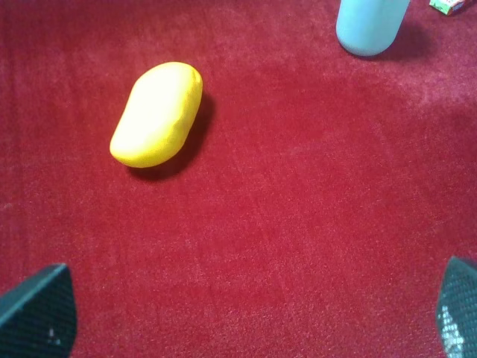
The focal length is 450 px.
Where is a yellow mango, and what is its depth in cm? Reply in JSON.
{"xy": [159, 113], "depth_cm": 40.5}
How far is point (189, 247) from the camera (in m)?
0.392
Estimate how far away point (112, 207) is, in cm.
41.0
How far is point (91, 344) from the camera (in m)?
0.348
